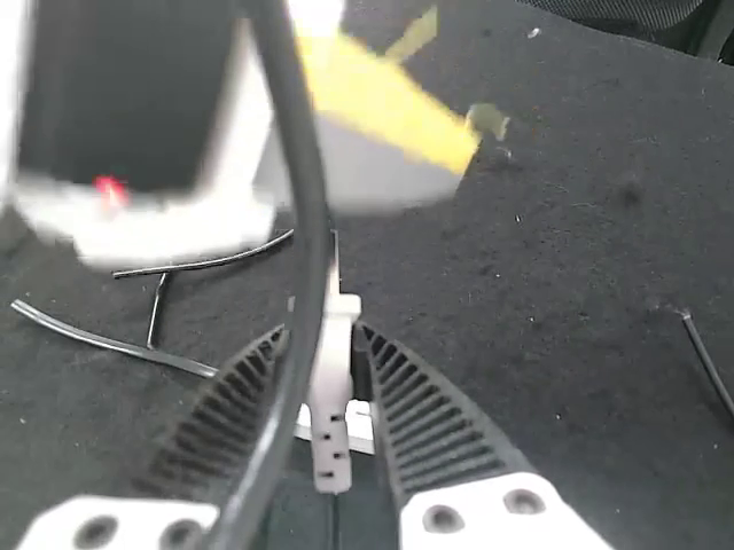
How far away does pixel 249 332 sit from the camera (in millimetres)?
243

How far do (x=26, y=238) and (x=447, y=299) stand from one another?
0.762 ft

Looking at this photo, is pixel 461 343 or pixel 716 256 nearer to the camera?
pixel 461 343

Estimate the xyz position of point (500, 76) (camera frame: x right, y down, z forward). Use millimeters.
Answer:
(96, -130, 357)

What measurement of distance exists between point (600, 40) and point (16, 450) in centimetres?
42.6

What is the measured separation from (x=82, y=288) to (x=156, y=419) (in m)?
0.09

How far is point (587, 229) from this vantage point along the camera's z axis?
0.27 m

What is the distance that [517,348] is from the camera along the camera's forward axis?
0.23 meters

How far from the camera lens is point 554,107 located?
1.091 feet

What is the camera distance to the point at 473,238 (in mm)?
270

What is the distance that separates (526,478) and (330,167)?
5.7cm

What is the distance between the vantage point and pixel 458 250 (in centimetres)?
26.6

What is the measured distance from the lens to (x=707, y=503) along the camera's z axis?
0.19 m

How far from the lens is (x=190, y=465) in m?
0.08

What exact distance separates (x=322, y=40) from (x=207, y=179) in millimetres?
26

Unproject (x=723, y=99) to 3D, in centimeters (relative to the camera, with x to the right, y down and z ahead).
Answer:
(22.8, -10.5, 32.7)

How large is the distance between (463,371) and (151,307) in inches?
5.99

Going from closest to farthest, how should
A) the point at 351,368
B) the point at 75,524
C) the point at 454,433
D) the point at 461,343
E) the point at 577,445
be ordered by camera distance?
the point at 75,524
the point at 454,433
the point at 351,368
the point at 577,445
the point at 461,343

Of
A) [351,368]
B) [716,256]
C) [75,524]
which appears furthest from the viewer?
[716,256]

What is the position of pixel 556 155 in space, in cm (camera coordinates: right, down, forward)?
(11.5, -6.5, 30.5)

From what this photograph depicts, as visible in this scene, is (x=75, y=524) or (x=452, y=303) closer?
(x=75, y=524)

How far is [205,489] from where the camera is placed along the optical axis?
0.08 metres

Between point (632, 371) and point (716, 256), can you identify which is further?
point (716, 256)
